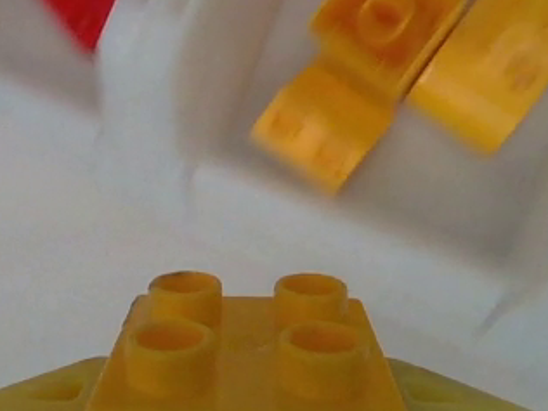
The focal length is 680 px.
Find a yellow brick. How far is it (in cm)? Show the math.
Pixel: (319, 123)
Edge pixels: (280, 93), (368, 152)
Span in pixels = sqrt((368 - 280)^2 + (152 - 93)^2) = 106 px
True span: about 3.1 cm
Distance = focal length * true span / span in pixels = 680 * 3.1 / 106 = 19.9 cm
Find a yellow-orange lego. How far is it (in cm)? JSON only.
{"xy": [536, 11], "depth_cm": 19.8}
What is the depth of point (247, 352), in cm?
7.9
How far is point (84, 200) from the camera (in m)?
0.249
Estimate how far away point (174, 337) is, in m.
0.076
